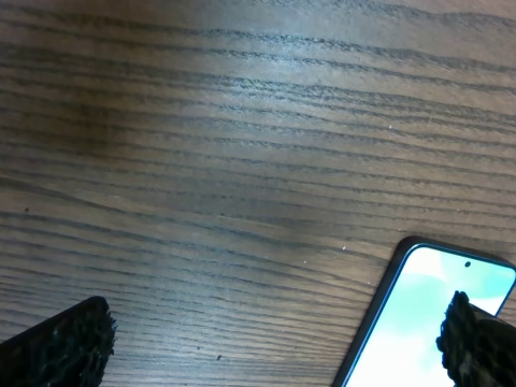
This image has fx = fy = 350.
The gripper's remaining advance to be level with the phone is 59 millimetres.
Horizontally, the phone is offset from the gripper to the right.
